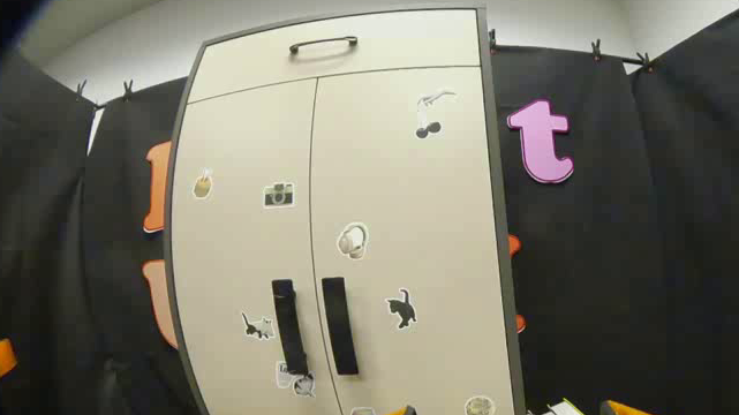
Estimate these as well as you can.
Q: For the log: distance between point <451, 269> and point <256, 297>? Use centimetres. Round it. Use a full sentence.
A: The distance separating point <451, 269> and point <256, 297> is roughly 32 centimetres.
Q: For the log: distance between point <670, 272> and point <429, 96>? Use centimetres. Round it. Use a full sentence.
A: The distance separating point <670, 272> and point <429, 96> is roughly 95 centimetres.
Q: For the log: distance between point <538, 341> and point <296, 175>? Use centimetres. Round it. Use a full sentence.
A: The distance separating point <538, 341> and point <296, 175> is roughly 95 centimetres.
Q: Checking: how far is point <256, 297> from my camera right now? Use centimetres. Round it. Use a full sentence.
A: Point <256, 297> lies at roughly 56 centimetres from the camera.
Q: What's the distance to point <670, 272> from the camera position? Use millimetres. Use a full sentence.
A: In this image, the depth of point <670, 272> is roughly 832 millimetres.
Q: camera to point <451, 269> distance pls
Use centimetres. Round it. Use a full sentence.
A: The camera sees point <451, 269> at a depth of 53 centimetres.
